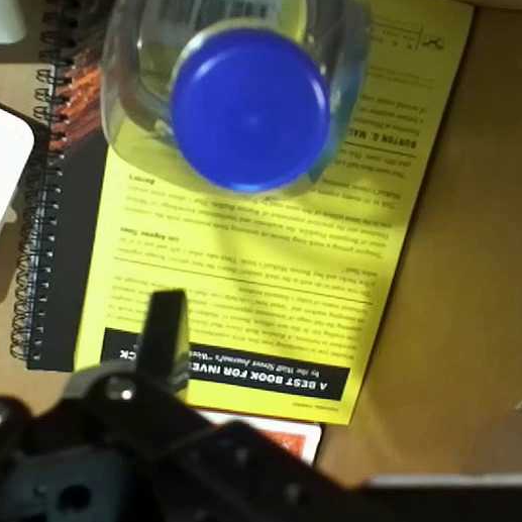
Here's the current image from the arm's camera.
Input: If I tell someone to run a cable straight from the camera to one object, which needs more cable, the yellow book at (283, 263) or the blue cap at (251, 98)?
Output: the yellow book
Input: In a depth visualization where nearer surfaces are drawn brighter, which would appear darker, the yellow book at (283, 263) or the blue cap at (251, 98)?
Output: the yellow book
